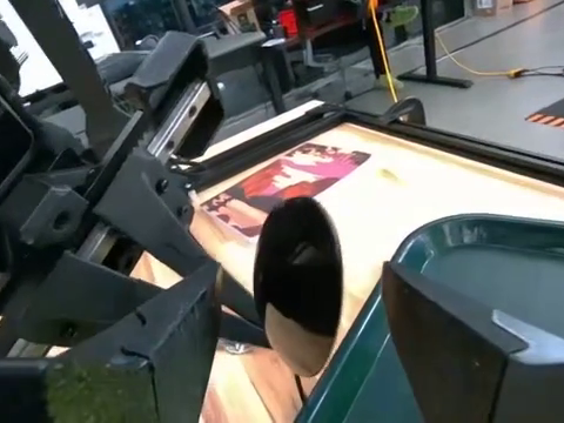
farther from camera: point (217, 376) or point (510, 34)?
Answer:
point (510, 34)
So which is further, point (348, 250) or point (200, 353)?
Answer:
point (348, 250)
Estimate depth: point (319, 28). Use cm.
Answer:
232.6 centimetres
What distance is point (444, 201) from the camera at? Use cm.
Answer:
43.1 centimetres
Distance of point (458, 56) from camera < 200 centimetres?
Answer:
no
